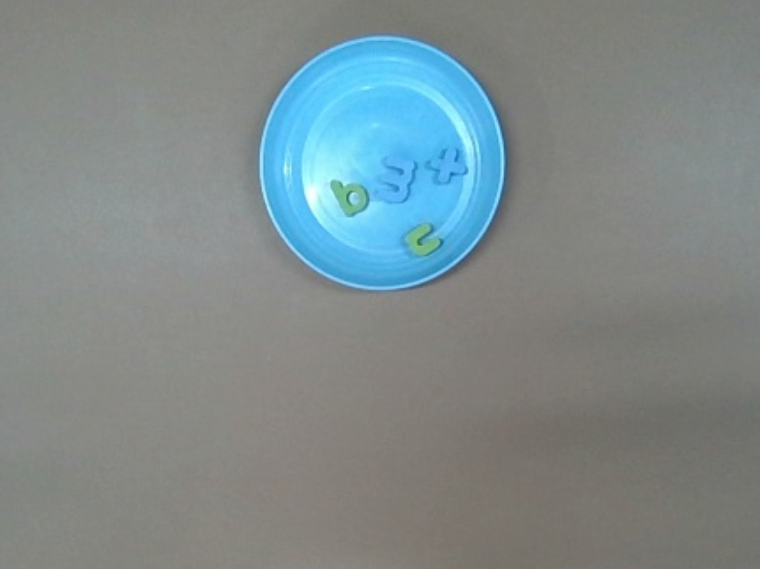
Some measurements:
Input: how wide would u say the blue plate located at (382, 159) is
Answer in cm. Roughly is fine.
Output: ~20 centimetres.
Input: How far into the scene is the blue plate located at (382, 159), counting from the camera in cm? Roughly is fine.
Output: ~57 centimetres.
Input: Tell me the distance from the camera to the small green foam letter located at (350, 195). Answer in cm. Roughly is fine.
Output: ~58 centimetres.
